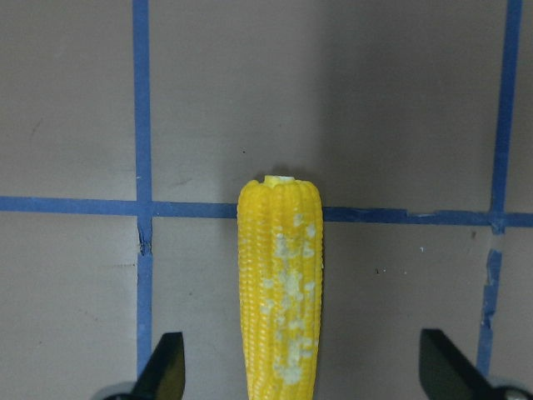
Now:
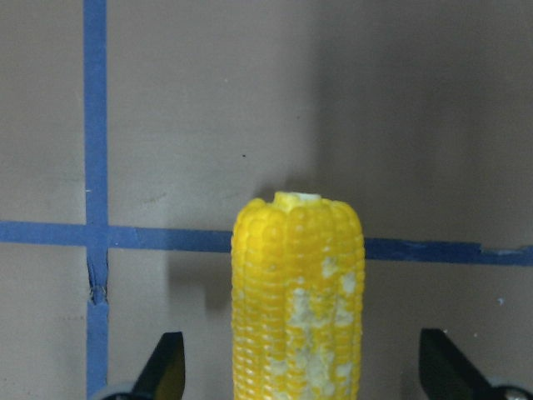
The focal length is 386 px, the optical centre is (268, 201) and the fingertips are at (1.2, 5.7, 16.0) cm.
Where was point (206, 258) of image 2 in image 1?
[219, 222]
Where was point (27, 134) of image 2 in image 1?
[95, 140]
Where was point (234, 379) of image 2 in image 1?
[240, 298]
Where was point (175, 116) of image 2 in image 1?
[197, 125]
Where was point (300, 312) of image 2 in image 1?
[281, 249]
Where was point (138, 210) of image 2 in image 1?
[173, 190]
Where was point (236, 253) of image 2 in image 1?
[240, 214]
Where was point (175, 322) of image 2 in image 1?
[199, 267]
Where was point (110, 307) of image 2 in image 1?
[153, 257]
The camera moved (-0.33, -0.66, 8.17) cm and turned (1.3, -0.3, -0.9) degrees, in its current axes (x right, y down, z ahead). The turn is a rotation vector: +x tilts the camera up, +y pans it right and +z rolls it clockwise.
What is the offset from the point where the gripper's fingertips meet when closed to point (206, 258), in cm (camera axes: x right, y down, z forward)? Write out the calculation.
Same point in image 1: (219, 222)
Lens distortion: small
Without the rotation = (219, 222) rotated by (-1.3, 0.3, 0.9) degrees = (221, 230)
Parallax in y = 230 - 258 = -28 px
Pixels from centre = 230 - 201 = 29 px
Depth = (focal length * move down - pixels from centre * move ahead) / parallax = (386 * (-0.66) - 29 * 8.17) / (-28) = (-254.76 - 236.93) / (-28) = -491.69 / (-28) = 17.6 cm
Right of the camera = (x - centre x) * depth / focal length = (206 - 268) * 17.6 / 386 = -2.8 cm
Down from the camera = (y - centre y) * depth / focal length = (258 - 201) * 17.6 / 386 = 2.6 cm
From the fingertips = (right, down, depth) - fingertips = (-2.8, 2.6, 17.6) - (1.2, 5.7, 16.0) = (-4.0, -3.1, 1.6) cm
Would the fingertips close on that exact spot? no
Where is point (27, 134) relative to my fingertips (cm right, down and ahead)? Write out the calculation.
Same point in image 1: (95, 140)
Lens distortion: small
Without the rotation = (95, 140) rotated by (-1.3, 0.3, 0.9) degrees = (99, 146)
Parallax in x = 99 - 27 = 72 px
Pixels from centre = 99 - 268 = -169 px
Depth = (focal length * move right - pixels from centre * move ahead) / parallax = (386 * (-0.33) - (-169) * 8.17) / 72 = (-127.38 - (-1380.73)) / 72 = 1253.35 / 72 = 17.4 cm
Right of the camera = (x - centre x) * depth / focal length = (27 - 268) * 17.4 / 386 = -10.9 cm
Down from the camera = (y - centre y) * depth / focal length = (134 - 201) * 17.4 / 386 = -3.0 cm
From the fingertips = (right, down, depth) - fingertips = (-10.9, -3.0, 17.4) - (1.2, 5.7, 16.0) = (-12.1, -8.7, 1.4) cm
Would the fingertips close on that exact spot? no
